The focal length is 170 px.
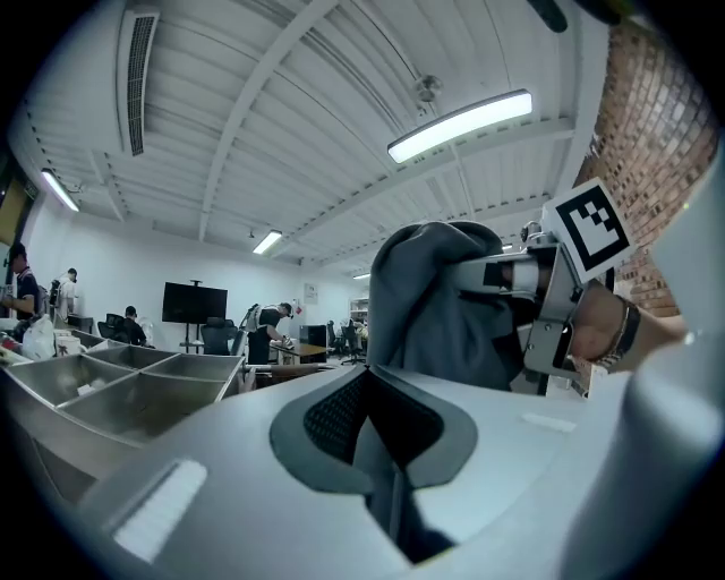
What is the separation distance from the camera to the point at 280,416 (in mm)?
50

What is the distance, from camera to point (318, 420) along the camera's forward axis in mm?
62

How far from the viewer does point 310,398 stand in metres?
0.064

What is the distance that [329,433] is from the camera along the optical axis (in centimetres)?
6.7

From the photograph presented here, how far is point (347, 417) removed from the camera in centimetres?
8.2

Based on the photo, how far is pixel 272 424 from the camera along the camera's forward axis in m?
0.045

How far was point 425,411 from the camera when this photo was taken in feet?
0.195

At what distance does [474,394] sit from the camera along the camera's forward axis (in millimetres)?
59

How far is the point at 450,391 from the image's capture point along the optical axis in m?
0.065
